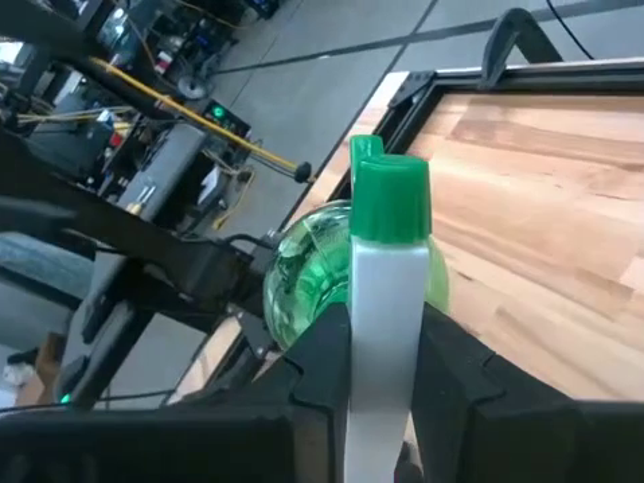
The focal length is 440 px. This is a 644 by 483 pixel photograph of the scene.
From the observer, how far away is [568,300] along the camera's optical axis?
317 millimetres

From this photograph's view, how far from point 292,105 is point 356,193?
3.977 m

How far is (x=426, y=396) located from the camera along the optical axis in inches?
3.24

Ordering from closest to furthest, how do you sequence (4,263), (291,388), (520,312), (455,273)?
(291,388), (520,312), (455,273), (4,263)

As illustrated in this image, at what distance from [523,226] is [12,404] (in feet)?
20.022

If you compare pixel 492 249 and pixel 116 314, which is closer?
pixel 492 249

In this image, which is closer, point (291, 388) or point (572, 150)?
point (291, 388)

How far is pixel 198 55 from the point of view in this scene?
596.2 cm

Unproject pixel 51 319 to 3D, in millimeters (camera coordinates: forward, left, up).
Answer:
(5285, 3246, -939)

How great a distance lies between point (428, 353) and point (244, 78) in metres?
6.006

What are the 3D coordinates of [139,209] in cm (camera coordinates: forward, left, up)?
(100.2, 41.5, 7.3)

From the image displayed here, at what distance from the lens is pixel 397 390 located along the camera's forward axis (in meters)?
0.092

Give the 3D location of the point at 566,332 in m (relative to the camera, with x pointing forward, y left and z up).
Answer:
(0.306, -0.177, -0.066)

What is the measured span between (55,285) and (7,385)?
1.352 m

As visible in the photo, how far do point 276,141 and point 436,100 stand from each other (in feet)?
10.755

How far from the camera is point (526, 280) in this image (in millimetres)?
352

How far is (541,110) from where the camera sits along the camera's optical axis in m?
0.430

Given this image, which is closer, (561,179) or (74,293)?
(561,179)

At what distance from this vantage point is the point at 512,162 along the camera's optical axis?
42.5 centimetres

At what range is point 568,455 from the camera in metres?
0.042

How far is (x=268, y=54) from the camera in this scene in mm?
5335

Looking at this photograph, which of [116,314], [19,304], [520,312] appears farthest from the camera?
[19,304]

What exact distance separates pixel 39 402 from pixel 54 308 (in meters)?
1.084
